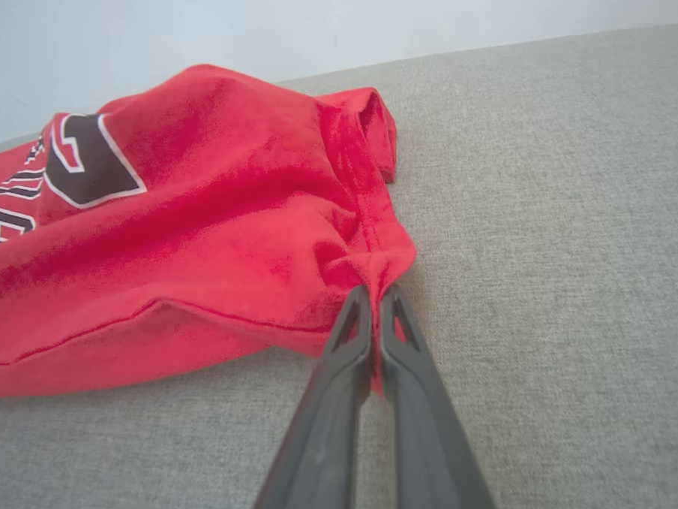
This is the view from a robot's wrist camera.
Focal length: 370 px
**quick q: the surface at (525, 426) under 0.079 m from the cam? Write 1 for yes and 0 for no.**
0

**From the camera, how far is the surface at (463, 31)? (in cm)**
49.9 cm

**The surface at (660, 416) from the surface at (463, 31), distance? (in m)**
0.541 m

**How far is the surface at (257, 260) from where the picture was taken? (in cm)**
14.3 cm

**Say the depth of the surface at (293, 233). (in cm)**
14.0 cm

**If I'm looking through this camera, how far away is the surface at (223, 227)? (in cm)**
16.4 cm

